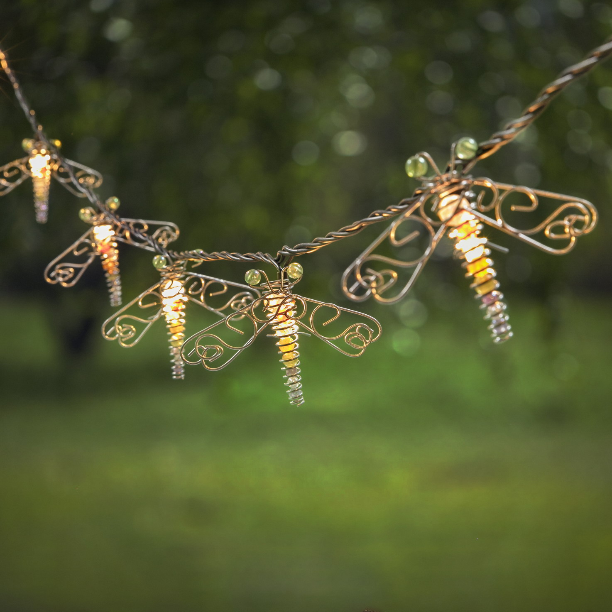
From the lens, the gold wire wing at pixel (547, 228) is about three hundred sixty-nine millimetres away.
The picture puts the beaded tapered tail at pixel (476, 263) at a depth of three hundred sixty-nine millimetres.
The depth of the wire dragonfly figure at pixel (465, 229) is three hundred sixty-seven millimetres.
